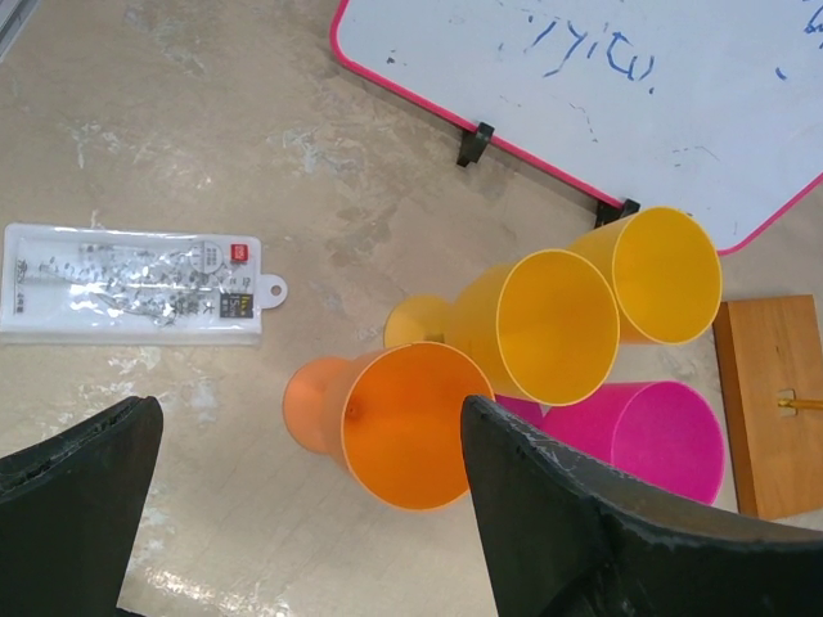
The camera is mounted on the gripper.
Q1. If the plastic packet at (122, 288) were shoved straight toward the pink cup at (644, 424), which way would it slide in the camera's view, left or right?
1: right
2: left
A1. 1

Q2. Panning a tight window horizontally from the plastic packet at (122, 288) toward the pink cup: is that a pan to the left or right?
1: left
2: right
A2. 2

